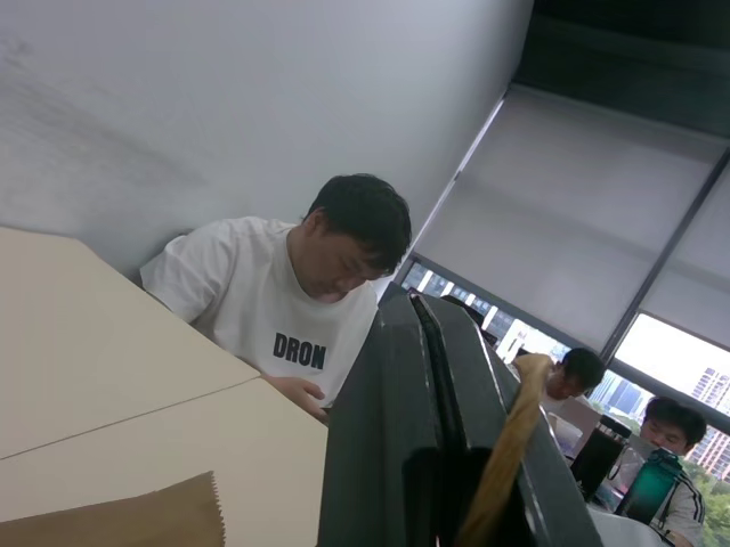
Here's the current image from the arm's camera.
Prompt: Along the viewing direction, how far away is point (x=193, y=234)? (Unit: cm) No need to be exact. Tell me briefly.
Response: Around 92 centimetres.

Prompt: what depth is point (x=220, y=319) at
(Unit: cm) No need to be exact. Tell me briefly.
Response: Its depth is about 93 centimetres.

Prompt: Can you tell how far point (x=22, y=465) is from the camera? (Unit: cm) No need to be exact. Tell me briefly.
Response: 29 centimetres, roughly.

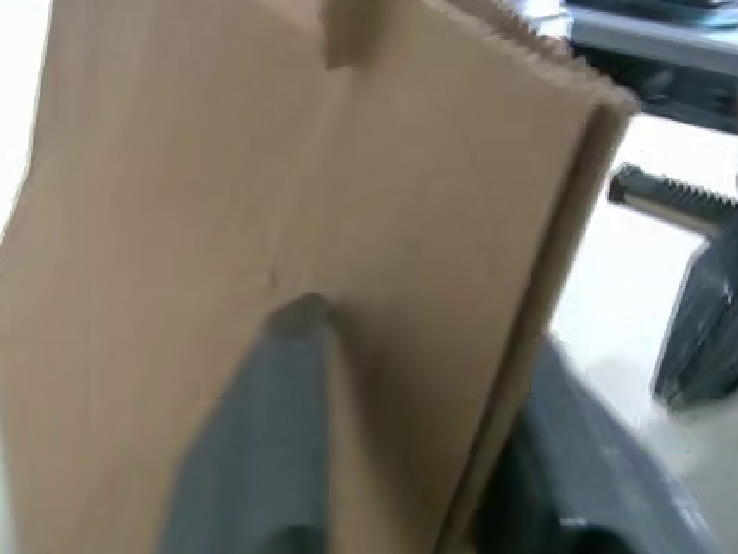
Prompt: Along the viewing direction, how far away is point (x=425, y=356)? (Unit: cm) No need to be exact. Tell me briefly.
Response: Around 8 centimetres.

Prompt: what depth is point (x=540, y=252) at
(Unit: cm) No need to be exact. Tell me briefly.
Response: Its depth is about 7 centimetres.

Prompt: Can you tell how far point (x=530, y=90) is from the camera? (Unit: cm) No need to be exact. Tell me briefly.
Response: 7 centimetres, roughly.

